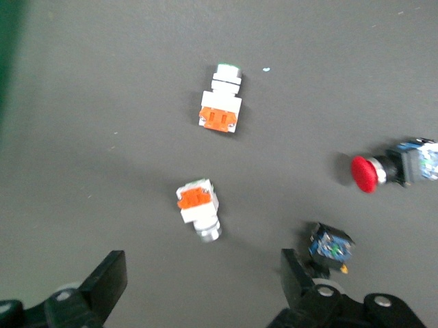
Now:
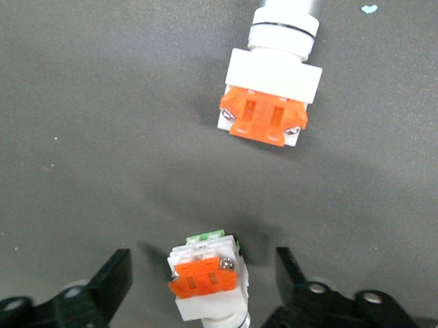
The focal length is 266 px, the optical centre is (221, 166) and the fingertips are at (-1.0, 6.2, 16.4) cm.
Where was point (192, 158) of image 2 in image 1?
[187, 141]
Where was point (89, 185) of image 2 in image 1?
[134, 157]
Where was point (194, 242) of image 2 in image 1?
[189, 184]
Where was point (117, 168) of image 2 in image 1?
[149, 147]
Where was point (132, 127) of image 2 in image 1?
[156, 126]
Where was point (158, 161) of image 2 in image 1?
[170, 143]
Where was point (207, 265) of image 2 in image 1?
[195, 191]
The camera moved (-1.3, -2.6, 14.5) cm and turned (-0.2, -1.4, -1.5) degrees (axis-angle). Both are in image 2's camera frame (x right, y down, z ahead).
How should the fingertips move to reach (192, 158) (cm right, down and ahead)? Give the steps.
In image 1: (187, 141)
Lens distortion: small
With the camera's turn undone = (187, 141) rotated by (0.2, 1.4, 1.5) degrees = (194, 139)
Shift in y = 139 - 158 = -19 px
Pixels from centre = 139 - 166 = -27 px
Depth = (focal length * move down - pixels from centre * move ahead) / shift = (266 * (-2.6) - (-27) * 14.5) / (-19) = (-691.6 - (-391.5)) / (-19) = -300.1 / (-19) = 15.8 cm
Right of the camera = (x - centre x) * depth / focal length = (192 - 221) * 15.8 / 266 = -1.7 cm
Down from the camera = (y - centre y) * depth / focal length = (158 - 166) * 15.8 / 266 = -0.5 cm
From the fingertips = (right, down, depth) - fingertips = (-1.7, -0.5, 15.8) - (-1.0, 6.2, 16.4) = (-0.7, -6.7, -0.6) cm
Would closing now pinch that exact spot? no
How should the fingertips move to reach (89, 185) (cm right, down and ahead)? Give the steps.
In image 1: (134, 157)
Lens distortion: small
With the camera's turn undone = (134, 157) rotated by (0.2, 1.4, 1.5) degrees = (141, 154)
Shift in x = 141 - 89 = 52 px
Pixels from centre = 141 - 221 = -80 px
Depth = (focal length * move right - pixels from centre * move ahead) / shift = (266 * (-1.3) - (-80) * 14.5) / 52 = (-345.8 - (-1160)) / 52 = 814.2 / 52 = 15.7 cm
Right of the camera = (x - centre x) * depth / focal length = (89 - 221) * 15.7 / 266 = -7.8 cm
Down from the camera = (y - centre y) * depth / focal length = (185 - 166) * 15.7 / 266 = 1.1 cm
From the fingertips = (right, down, depth) - fingertips = (-7.8, 1.1, 15.7) - (-1.0, 6.2, 16.4) = (-6.8, -5.1, -0.7) cm
Would closing now pinch that exact spot? no
